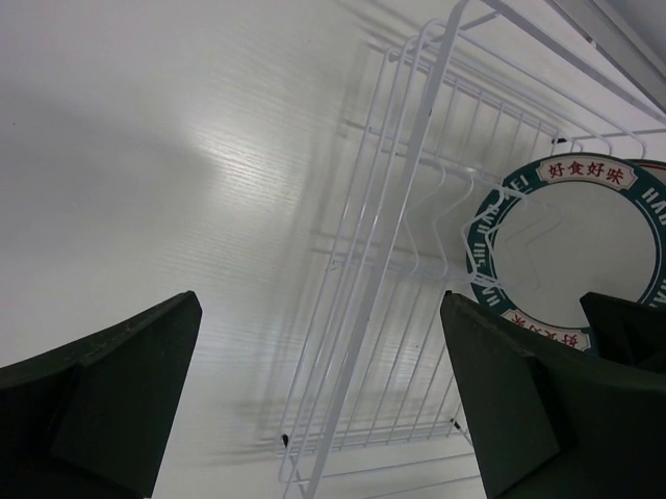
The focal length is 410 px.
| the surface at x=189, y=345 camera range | 5.5 inches |
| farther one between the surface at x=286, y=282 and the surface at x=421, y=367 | The surface at x=421, y=367 |
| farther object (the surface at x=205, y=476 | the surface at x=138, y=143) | The surface at x=205, y=476 |
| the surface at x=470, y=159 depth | 15.7 inches |
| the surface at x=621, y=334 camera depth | 11.7 inches |
